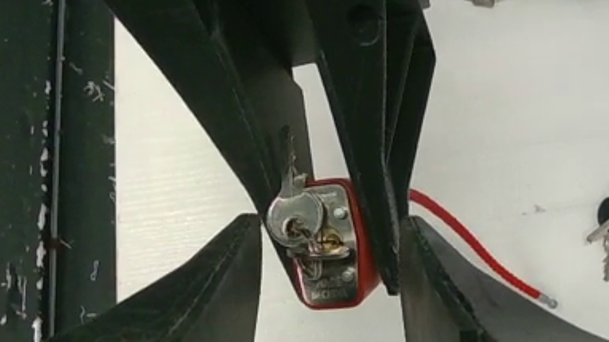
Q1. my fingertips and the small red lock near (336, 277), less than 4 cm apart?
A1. yes

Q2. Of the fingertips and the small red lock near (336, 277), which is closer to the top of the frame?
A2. the fingertips

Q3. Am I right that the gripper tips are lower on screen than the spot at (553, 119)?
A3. yes

